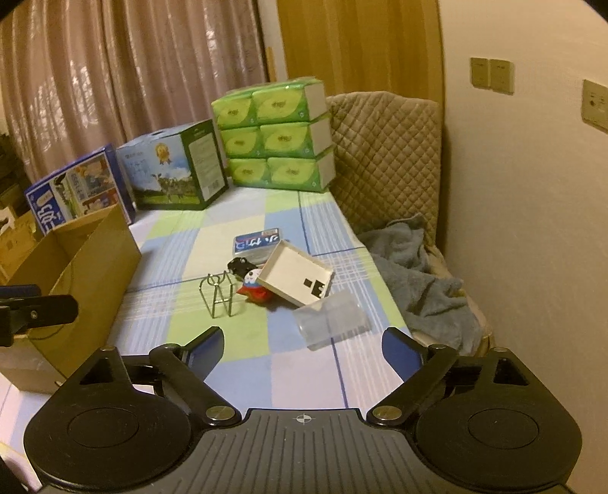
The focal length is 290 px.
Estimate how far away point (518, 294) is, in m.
0.63
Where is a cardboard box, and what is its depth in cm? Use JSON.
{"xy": [174, 168], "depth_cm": 59.9}
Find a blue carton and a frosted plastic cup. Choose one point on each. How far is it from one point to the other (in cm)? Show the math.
Blue carton: at (91, 184), depth: about 55.6 cm
Frosted plastic cup: at (336, 316), depth: about 34.4 cm
Gap in the image plane: about 63.7 cm
Depth gap = 55.6 - 34.4 = 21.2 cm
Straight-line distance = sqrt(gap in the image plane^2 + depth gap^2) = sqrt(63.7^2 + 21.2^2) = 67.1 cm
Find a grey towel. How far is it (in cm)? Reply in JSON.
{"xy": [431, 306], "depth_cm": 68.7}
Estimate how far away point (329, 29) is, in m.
0.58
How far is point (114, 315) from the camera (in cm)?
39.8
